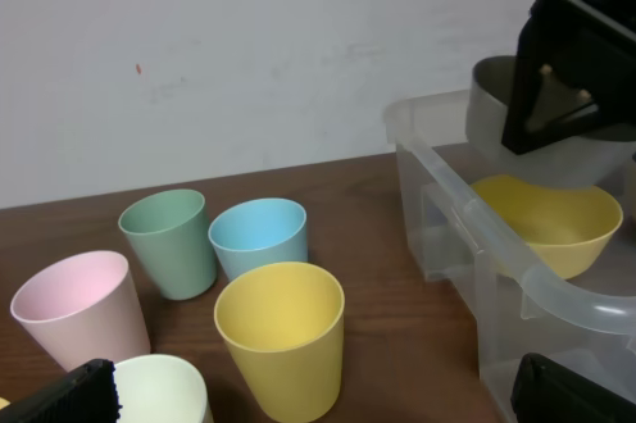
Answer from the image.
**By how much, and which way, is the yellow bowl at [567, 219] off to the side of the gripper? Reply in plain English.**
22.5cm right, more or less.

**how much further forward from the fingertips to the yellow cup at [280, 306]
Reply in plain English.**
16.2cm in the pointing direction.

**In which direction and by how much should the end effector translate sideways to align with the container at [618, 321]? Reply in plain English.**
10.8cm right to line up with the container at [618, 321].

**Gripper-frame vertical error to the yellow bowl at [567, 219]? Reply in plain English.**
The up/down offset of the yellow bowl at [567, 219] from the tool axis, in the tool frame, is 7.6cm down.

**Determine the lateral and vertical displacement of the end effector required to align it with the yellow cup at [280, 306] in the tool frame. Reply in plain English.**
The alignment correction needed for the yellow cup at [280, 306] in the gripper frame is 1.8cm left and 9.9cm down.

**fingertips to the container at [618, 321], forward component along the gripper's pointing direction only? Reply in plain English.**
Around 4.3cm to go.

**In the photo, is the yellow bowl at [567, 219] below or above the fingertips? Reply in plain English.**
In the photo, the yellow bowl at [567, 219] is above the fingertips.

